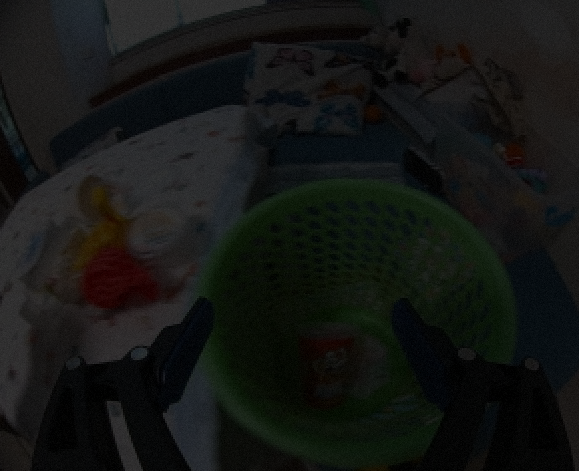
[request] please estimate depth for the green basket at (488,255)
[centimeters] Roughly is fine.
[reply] It's roughly 18 centimetres from the lens.
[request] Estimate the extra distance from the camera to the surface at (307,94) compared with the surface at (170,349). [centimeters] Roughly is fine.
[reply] Looks like 91 centimetres.
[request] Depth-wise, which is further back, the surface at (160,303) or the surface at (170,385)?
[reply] Looks like the surface at (160,303).
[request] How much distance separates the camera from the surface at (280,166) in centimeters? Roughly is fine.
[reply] 87 centimetres.
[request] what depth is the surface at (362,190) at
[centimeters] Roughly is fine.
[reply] The surface at (362,190) sits about 27 centimetres away.
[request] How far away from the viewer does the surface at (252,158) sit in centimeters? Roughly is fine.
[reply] 39 centimetres.
